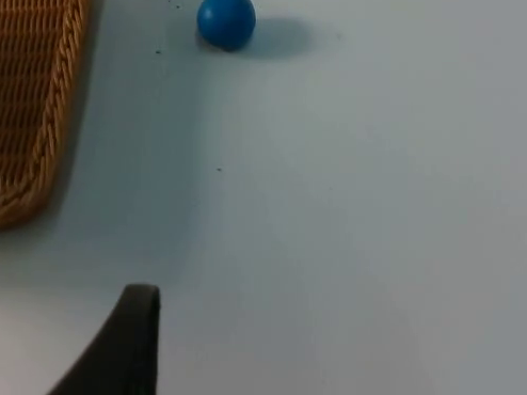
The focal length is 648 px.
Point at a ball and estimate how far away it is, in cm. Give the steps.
Location: (226, 18)
Edge pixels: (198, 9), (254, 28)
Apparent span = √((254 − 198)² + (28 − 9)²) = 59 px
True span ≈ 4.2 cm
Distance = focal length × true span ÷ apparent span = 648 × 4.2 ÷ 59 = 46.1 cm
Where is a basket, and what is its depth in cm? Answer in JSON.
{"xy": [75, 44], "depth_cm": 46.7}
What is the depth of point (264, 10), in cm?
51.5
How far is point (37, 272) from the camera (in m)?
0.426
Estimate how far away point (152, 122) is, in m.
0.475
